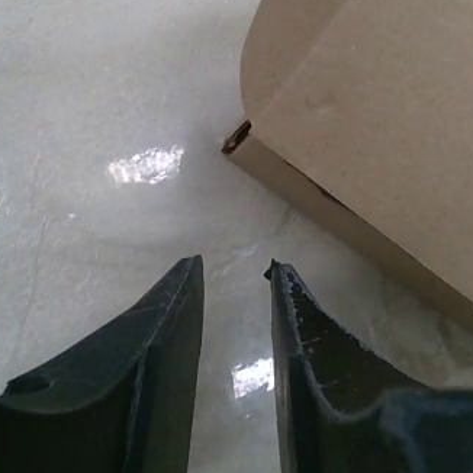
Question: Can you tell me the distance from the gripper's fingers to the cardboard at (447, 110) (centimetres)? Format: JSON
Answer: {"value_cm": 6.8}

